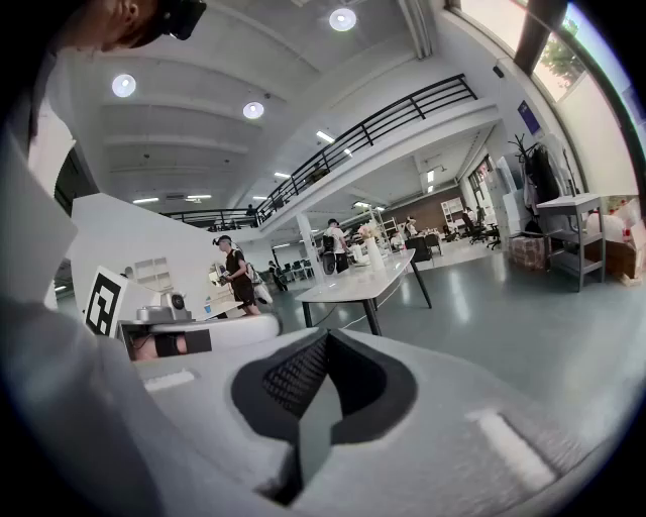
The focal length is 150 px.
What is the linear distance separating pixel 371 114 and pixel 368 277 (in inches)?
174.91

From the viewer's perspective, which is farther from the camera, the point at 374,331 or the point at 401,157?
the point at 401,157

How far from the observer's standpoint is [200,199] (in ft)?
22.13

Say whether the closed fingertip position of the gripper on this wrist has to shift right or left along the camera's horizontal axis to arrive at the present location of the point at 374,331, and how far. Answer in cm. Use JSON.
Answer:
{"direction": "right", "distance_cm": 26.1}

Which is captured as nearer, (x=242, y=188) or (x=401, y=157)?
(x=401, y=157)

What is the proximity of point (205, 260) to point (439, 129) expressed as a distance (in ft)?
19.46

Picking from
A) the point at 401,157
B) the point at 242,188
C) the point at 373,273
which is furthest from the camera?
the point at 242,188

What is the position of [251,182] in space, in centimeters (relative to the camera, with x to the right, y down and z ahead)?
(-352.4, -336.9, 642.5)

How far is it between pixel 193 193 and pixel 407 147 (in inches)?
363.15

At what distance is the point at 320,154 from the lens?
426.6 cm

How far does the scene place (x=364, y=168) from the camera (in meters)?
3.23

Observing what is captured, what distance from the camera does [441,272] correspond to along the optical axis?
8.938ft

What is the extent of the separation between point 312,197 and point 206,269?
11.219 feet

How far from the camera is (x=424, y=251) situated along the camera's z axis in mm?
3287

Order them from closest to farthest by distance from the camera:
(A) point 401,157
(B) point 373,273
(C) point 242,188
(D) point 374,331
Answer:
1. (D) point 374,331
2. (B) point 373,273
3. (A) point 401,157
4. (C) point 242,188

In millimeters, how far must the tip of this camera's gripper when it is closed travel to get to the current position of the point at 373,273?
1046

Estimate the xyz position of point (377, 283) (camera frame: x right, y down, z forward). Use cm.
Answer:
(27.8, 16.4, 81.2)

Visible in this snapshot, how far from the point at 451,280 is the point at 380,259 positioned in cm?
205.4

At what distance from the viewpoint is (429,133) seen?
7.324 ft

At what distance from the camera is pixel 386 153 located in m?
2.86

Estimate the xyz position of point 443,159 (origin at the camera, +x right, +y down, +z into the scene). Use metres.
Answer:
(3.634, -2.938, 3.605)

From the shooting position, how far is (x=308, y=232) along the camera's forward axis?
4.80 meters

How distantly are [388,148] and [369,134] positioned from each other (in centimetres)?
74.6

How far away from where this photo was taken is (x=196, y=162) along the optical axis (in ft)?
14.87

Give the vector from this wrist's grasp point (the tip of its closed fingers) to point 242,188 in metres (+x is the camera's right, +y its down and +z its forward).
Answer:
(-4.273, -3.391, 6.801)
